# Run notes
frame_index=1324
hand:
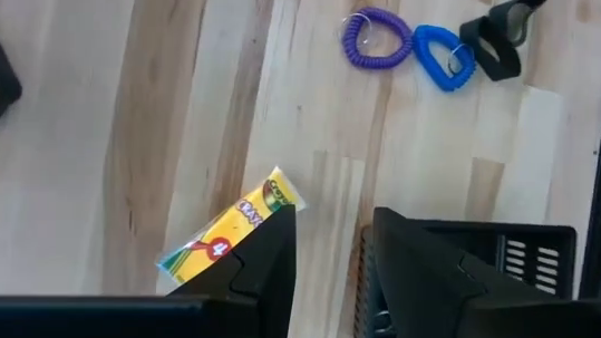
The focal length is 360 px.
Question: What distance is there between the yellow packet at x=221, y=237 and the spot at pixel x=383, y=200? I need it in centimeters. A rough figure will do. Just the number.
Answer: 13

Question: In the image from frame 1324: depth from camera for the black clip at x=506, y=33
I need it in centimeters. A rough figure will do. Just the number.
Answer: 28

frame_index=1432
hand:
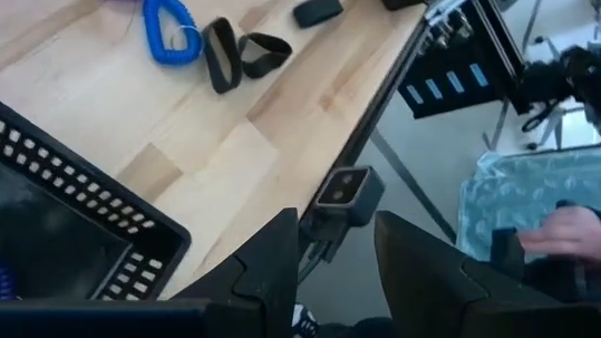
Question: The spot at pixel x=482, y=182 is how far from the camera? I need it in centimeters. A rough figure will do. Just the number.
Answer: 216

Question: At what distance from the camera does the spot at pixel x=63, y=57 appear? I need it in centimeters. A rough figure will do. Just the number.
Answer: 22

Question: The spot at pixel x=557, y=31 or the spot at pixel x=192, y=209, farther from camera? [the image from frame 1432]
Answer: spot at pixel x=557, y=31

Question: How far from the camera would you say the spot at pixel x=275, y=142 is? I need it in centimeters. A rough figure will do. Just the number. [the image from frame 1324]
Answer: 26

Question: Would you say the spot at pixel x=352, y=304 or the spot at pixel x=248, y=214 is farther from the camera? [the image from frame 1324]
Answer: spot at pixel x=352, y=304

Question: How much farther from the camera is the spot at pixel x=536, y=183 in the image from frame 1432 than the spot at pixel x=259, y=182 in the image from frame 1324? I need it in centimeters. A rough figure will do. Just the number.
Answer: 165

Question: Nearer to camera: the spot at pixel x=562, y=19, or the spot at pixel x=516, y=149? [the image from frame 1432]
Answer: spot at pixel x=516, y=149

